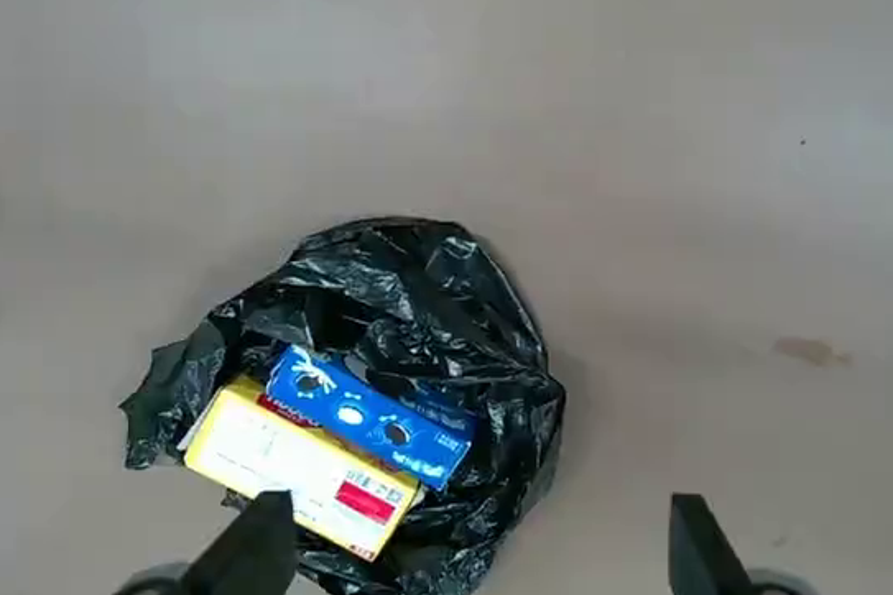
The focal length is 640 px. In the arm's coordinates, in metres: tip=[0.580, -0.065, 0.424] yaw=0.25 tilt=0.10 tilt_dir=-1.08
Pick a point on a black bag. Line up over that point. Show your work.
Black bag: pixel (421, 288)
Where the gripper would land: (505, 247)
Offset right in the image: about -0.063 m
Offset up in the image: about -0.017 m
Image right, in the arm's axes = (cos(yaw), sin(yaw)) = (cos(0.25), sin(0.25)) = (0.969, 0.247)
Image up, in the arm's axes = (-sin(yaw), cos(yaw)) = (-0.247, 0.969)
Move = offset right * image right + offset up * image up = -0.063 * (0.969, 0.247) + (-0.017) * (-0.247, 0.969) = (-0.057, -0.032) m
Goal = tip + move = (0.580, -0.065) + (-0.057, -0.032) = (0.523, -0.097) m
Distance to move = sqrt((-0.057)^2 + (-0.032)^2) = 0.065 m
Lined up before moving (within 0.02 m)? 0.065 >= 0.02, so no
